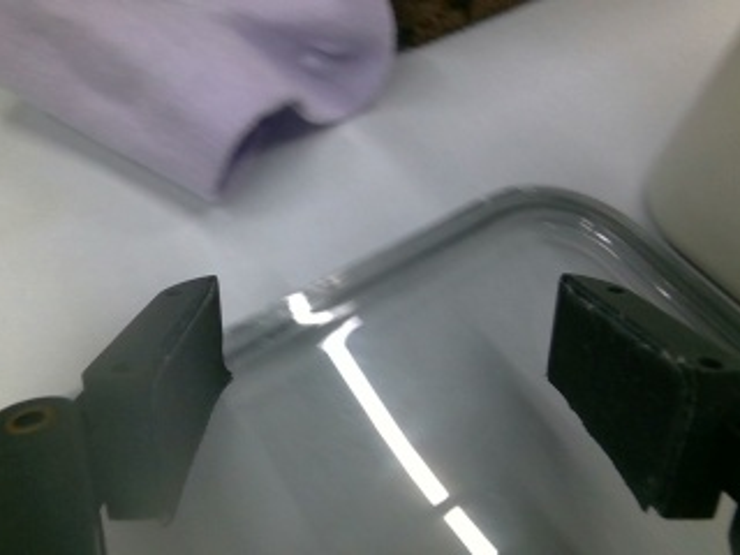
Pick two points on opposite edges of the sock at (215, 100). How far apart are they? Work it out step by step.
Real span ≈ 10.2 cm
Opposite edges: (26, 100), (371, 100)
Span in the image = 371 - 26 = 345 px
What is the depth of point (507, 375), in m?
0.117
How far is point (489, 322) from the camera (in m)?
0.124
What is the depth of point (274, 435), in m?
0.109
